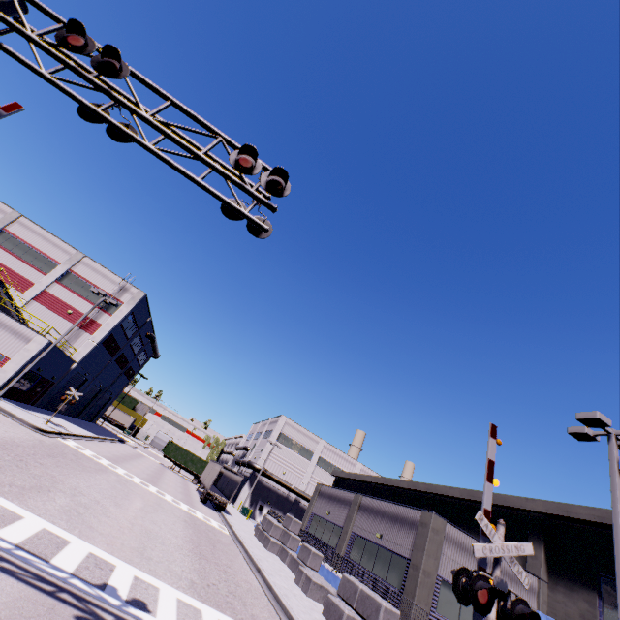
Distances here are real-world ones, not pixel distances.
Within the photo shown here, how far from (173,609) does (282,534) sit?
20902 millimetres

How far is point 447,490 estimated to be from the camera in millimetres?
26781

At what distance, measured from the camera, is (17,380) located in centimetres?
2277

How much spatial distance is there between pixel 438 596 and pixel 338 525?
10.0 metres

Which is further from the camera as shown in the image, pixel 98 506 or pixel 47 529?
pixel 98 506

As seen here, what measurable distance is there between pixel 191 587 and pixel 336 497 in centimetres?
1955

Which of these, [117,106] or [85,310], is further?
[85,310]

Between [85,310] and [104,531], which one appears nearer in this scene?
[104,531]

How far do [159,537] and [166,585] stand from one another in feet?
16.2

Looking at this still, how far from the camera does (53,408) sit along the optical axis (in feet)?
113

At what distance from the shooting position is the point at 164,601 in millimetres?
8398

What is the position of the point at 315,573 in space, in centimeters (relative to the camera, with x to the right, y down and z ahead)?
(34, 1666, 1956)

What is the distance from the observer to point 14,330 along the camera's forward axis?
2448cm

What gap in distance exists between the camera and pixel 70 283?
34625 millimetres

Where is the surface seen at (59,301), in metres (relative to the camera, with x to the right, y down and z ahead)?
(-27.01, -0.89, 33.44)

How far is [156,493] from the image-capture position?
911 inches

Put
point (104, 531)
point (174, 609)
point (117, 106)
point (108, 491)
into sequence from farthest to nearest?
point (108, 491)
point (104, 531)
point (174, 609)
point (117, 106)

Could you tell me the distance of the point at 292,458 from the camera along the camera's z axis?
168 feet

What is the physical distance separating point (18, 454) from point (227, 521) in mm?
20146

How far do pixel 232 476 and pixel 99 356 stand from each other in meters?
21.7

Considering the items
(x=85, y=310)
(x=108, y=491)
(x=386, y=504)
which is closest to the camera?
(x=108, y=491)

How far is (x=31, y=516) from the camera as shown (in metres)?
8.77

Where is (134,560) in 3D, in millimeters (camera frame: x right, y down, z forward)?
(-5561, 7920, 9805)
